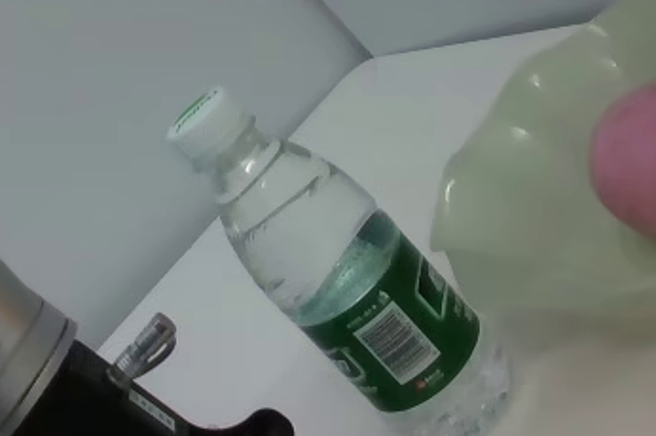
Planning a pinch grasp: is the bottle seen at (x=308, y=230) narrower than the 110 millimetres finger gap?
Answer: yep
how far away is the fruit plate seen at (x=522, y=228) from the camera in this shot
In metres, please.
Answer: 0.524
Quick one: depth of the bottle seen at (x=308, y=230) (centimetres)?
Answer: 45.6
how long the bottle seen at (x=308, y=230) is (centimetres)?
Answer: 18.0
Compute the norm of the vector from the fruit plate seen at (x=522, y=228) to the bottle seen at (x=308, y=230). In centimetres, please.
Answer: 12.4
